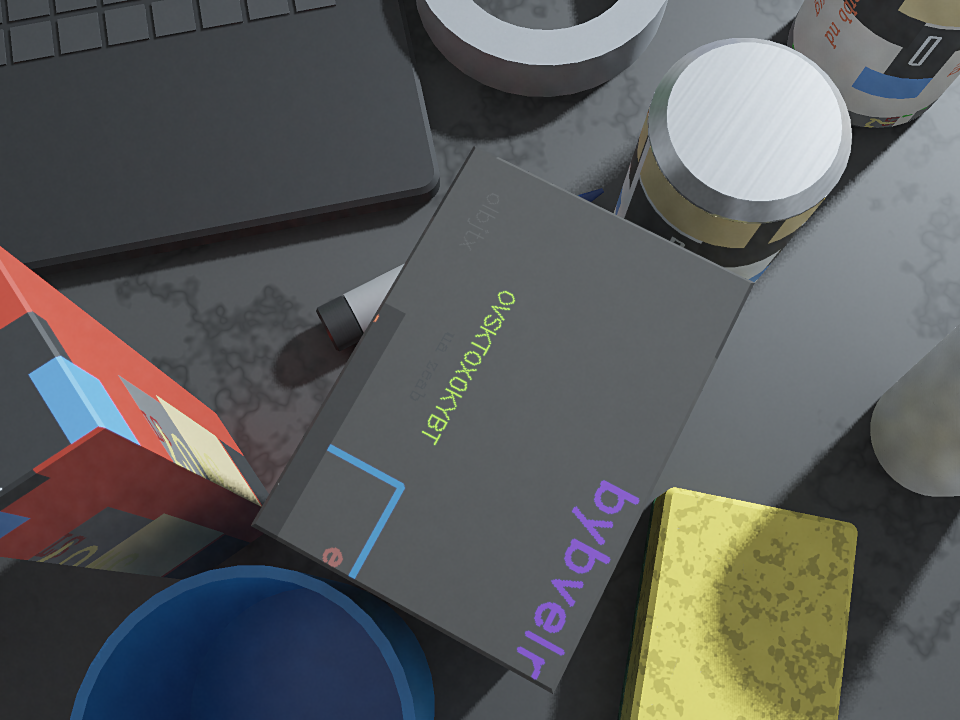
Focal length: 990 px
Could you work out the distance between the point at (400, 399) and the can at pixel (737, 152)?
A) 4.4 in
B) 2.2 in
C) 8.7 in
A
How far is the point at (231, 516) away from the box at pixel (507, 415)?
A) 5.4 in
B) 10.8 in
A
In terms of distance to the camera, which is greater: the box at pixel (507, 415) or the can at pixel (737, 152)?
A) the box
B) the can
B
